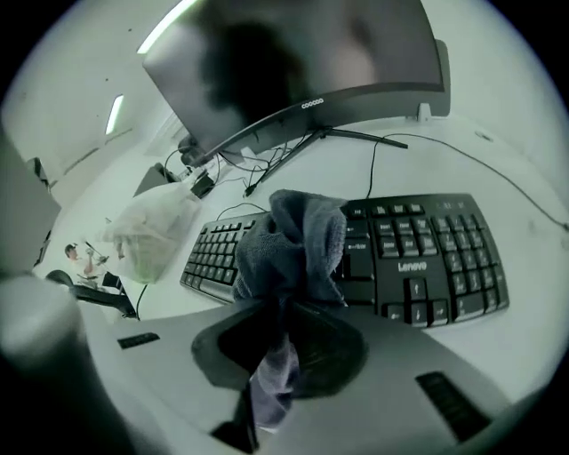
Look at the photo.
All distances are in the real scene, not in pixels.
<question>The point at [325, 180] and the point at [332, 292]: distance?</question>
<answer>0.186 m</answer>
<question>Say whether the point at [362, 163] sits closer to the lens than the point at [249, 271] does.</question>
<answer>no</answer>
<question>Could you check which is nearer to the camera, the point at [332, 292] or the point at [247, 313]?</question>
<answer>the point at [247, 313]</answer>
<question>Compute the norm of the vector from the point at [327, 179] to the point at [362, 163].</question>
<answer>0.075 m</answer>
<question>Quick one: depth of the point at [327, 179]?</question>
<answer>0.221 m</answer>
